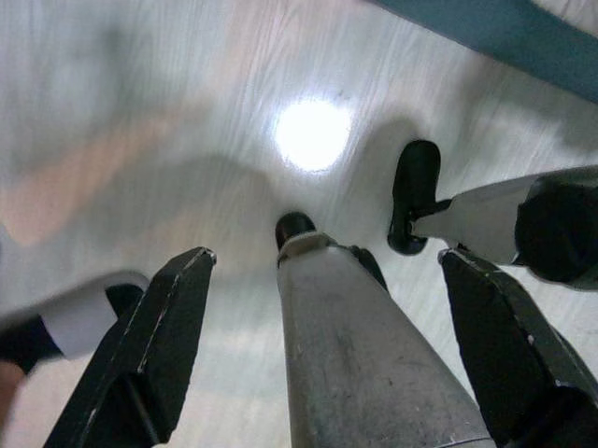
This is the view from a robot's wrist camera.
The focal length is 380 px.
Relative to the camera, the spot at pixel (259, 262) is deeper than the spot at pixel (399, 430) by 50 cm.
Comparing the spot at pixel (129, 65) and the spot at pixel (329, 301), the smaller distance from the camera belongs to the spot at pixel (329, 301).
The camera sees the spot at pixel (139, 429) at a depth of 7 cm.
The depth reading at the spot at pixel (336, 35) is 52 cm.
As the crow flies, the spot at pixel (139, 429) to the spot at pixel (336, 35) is 54 cm.
